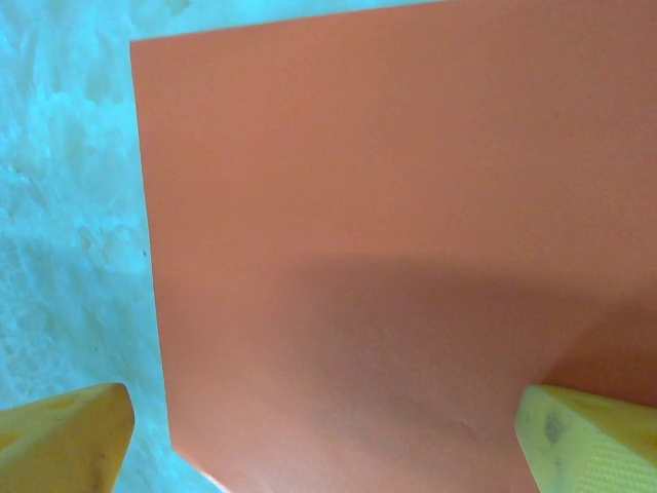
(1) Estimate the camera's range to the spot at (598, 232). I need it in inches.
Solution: roughly 3 in
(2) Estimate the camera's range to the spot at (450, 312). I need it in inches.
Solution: roughly 4 in
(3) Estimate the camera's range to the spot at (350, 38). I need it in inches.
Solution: roughly 4 in
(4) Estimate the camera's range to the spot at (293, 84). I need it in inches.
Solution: roughly 4 in
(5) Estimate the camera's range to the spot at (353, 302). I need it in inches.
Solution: roughly 5 in
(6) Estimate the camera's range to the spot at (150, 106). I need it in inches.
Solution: roughly 6 in
